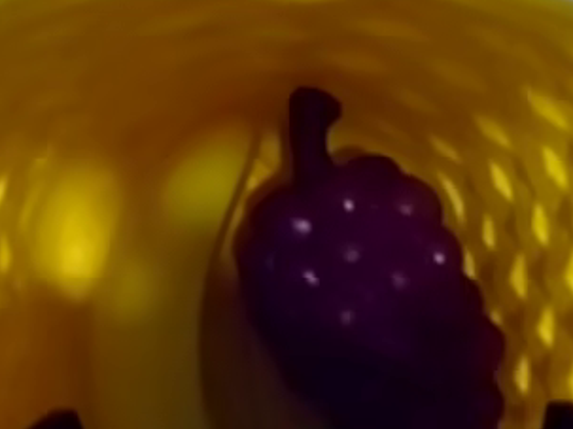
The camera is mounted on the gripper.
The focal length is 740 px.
Q: Camera distance of the grapes @ [375, 303]?
(A) 18.8 cm
(B) 9.0 cm
(C) 13.0 cm
(D) 6.2 cm
A: A
Q: Tell me the distance from the viewpoint to pixel [176, 53].
(A) 12.0 cm
(B) 8.4 cm
(C) 6.0 cm
(D) 16.9 cm
A: D
Q: Need depth of pixel [282, 188] from the camera.
(A) 14.1 cm
(B) 19.8 cm
A: B
Q: Range to pixel [227, 154]?
(A) 20.7 cm
(B) 39.6 cm
A: A
Q: Checking: how far is pixel [193, 172] from my camera right now?
(A) 160.6 cm
(B) 40.8 cm
(C) 20.6 cm
(D) 80.9 cm
A: C
Q: If you stretched a string from pixel [129, 78] straight to the grapes @ [375, 303], how long would it be?
(A) 12.7 cm
(B) 8.3 cm
A: B
